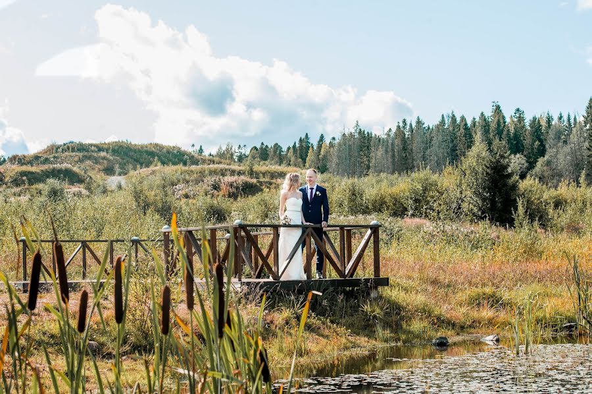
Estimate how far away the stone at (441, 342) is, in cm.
948.4
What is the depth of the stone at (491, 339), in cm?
971.1
